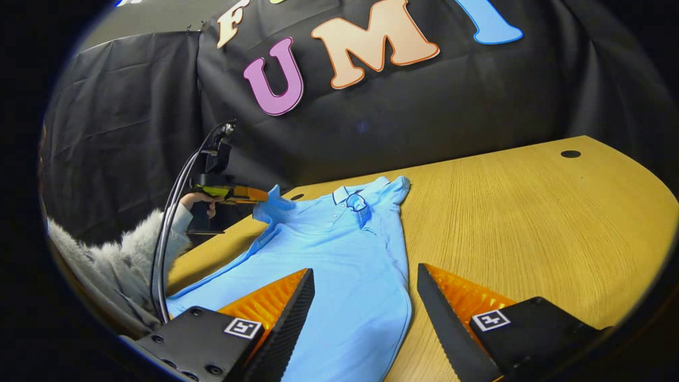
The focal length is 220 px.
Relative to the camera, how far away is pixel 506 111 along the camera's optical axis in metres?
0.42

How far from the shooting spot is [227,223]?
99.9cm

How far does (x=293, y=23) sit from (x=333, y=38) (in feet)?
0.71

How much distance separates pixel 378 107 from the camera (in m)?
0.61

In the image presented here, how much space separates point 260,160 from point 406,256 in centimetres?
83.1

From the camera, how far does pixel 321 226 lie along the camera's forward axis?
0.47 m

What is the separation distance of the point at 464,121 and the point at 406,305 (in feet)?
1.82

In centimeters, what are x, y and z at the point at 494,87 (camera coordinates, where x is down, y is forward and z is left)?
(-31.3, 40.5, -41.3)

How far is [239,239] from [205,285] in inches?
8.24

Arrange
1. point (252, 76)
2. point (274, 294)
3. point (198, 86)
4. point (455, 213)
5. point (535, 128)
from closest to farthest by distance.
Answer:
point (274, 294), point (455, 213), point (535, 128), point (252, 76), point (198, 86)

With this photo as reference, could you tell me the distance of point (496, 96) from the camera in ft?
1.37

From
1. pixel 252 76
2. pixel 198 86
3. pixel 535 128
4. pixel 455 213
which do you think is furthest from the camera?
pixel 198 86

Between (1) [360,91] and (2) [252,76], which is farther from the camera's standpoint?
(2) [252,76]

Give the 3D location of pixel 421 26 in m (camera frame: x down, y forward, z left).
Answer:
(-0.536, 0.409, -0.220)

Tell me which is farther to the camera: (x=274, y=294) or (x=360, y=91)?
(x=360, y=91)

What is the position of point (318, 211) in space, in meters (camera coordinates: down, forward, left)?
(0.062, 0.563, 0.056)

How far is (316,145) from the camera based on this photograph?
30.70 inches

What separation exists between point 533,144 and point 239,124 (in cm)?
113.7

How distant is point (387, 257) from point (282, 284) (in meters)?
0.20

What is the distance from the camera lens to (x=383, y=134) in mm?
648

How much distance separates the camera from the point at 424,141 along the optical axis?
1.962ft

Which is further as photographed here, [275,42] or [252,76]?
[252,76]

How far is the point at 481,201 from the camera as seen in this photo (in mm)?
316
